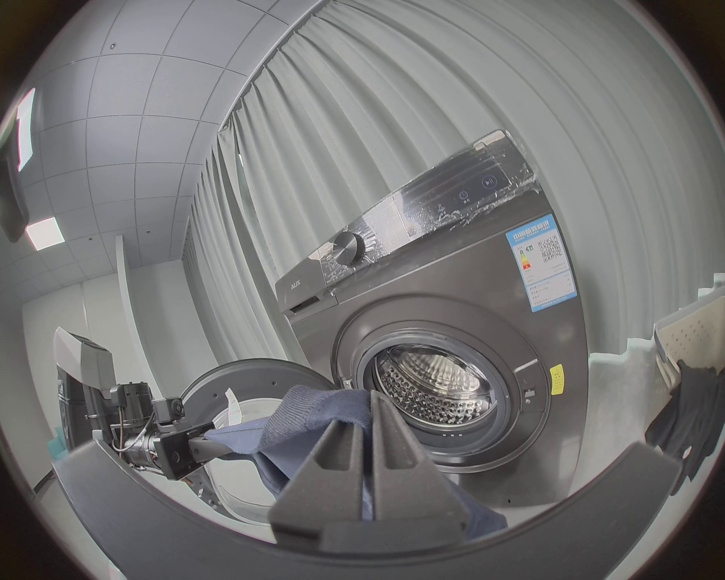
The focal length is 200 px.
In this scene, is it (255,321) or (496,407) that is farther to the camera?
(255,321)

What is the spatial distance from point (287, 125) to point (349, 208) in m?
0.819

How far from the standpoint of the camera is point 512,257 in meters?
0.214

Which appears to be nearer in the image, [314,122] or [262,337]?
[314,122]

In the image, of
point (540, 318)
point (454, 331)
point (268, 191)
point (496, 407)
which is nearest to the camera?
point (540, 318)

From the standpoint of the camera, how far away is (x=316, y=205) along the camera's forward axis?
1.080m

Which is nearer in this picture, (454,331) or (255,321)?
(454,331)

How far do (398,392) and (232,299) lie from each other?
1902mm

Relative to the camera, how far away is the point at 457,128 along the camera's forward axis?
2.116ft

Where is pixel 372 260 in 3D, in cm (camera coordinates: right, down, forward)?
(1.5, -4.7, 31.8)

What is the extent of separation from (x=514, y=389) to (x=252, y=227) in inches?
67.17

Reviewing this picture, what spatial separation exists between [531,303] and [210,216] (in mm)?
2572

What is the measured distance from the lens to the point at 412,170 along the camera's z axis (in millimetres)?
750

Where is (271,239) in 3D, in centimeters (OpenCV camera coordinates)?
(-66.4, -36.2, 131.6)

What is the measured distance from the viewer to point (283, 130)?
1078 mm

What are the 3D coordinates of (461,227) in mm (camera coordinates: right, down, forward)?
(130, -82, 238)

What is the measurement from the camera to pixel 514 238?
0.677ft

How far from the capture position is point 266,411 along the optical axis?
1.173ft

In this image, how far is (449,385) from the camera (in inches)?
23.90

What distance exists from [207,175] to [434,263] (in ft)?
8.629

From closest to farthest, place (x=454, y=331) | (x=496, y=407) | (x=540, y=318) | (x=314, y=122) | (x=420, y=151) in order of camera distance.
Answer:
(x=540, y=318), (x=454, y=331), (x=496, y=407), (x=420, y=151), (x=314, y=122)

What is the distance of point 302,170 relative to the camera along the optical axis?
1076 millimetres

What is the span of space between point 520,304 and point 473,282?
0.240 feet
